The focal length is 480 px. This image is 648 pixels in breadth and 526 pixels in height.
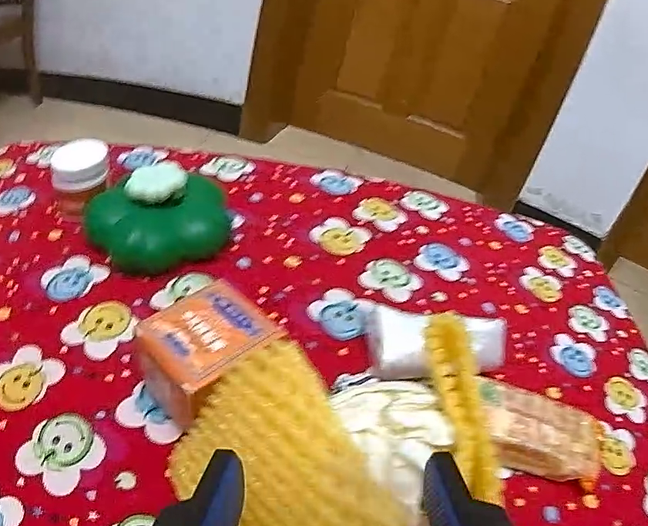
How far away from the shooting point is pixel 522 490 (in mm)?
195

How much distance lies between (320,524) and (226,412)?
0.169ft

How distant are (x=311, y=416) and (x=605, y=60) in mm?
1463

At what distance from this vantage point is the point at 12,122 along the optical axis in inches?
61.36

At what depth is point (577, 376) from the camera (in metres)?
0.267

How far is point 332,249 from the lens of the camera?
310 mm

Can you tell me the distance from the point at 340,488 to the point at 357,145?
5.709 ft

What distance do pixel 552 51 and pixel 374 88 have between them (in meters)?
0.640

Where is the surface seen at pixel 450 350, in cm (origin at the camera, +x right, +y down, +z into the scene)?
(4.6, 3.1, 16.4)

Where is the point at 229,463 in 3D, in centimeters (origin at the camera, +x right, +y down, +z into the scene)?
(-2.3, 4.7, 10.5)

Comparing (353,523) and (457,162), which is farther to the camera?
(457,162)

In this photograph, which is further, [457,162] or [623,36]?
[457,162]

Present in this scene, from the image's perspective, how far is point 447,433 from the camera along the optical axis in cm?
14.7

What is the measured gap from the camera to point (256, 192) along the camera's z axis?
347 mm

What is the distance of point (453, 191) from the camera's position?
167.9cm

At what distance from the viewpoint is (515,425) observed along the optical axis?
20.2 centimetres

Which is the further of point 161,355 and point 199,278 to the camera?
point 199,278
